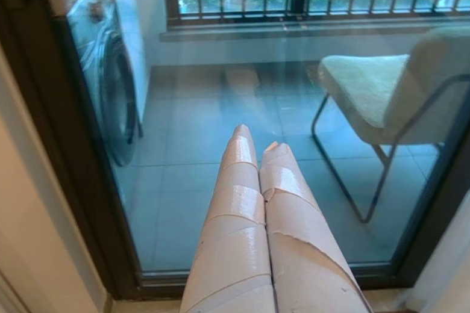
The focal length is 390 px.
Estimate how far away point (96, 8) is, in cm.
71.3
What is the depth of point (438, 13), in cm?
73.1
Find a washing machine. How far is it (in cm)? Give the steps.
Pixel: (91, 11)
Edge pixels: (82, 70), (129, 58)
Size in pixels = sqrt((129 - 82)**2 + (70 - 58)**2) = 49 px
Actual size ~ 9.9 cm
Depth = focal length * actual size / size in pixels = 390 * 9.9 / 49 = 78.8 cm
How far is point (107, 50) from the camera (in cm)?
77.1
